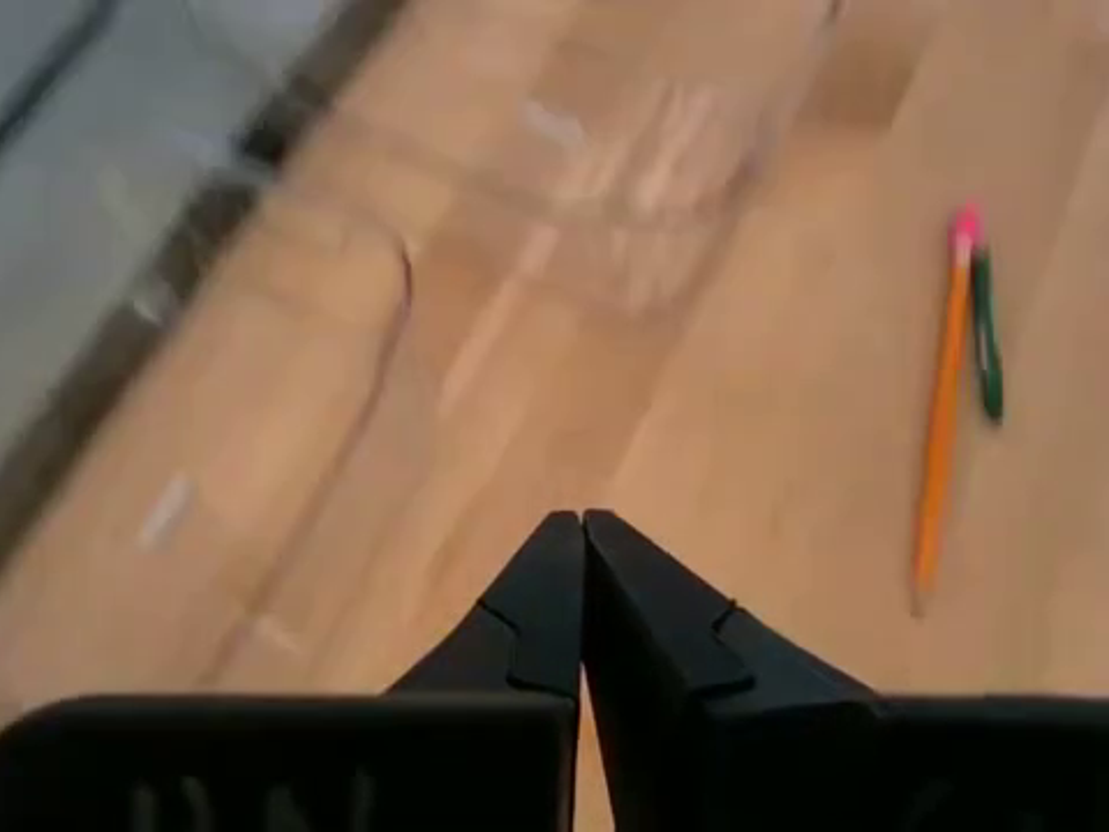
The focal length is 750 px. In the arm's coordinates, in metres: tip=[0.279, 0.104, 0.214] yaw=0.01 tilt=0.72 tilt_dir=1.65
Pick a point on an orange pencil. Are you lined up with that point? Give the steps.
Orange pencil: at (969, 223)
Where the gripper would land, going straight down: (569, 659)
Error right in the image ≈ 0.205 m
Error up in the image ≈ 0.202 m
Image right, in the arm's axes = (cos(yaw), sin(yaw)) = (cos(0.01), sin(0.01)) = (1.000, 0.010)
Image up, in the arm's axes = (-sin(yaw), cos(yaw)) = (-0.010, 1.000)
Move = error right * image right + error up * image up = 0.205 * (1.000, 0.010) + 0.202 * (-0.010, 1.000) = (0.203, 0.204) m
Target = tip + move = (0.279, 0.104) + (0.203, 0.204) = (0.482, 0.308) m
Distance to move = sqrt(0.203^2 + 0.204^2) = 0.288 m
Lined up (within 0.02 m)? 0.288 >= 0.02, so no
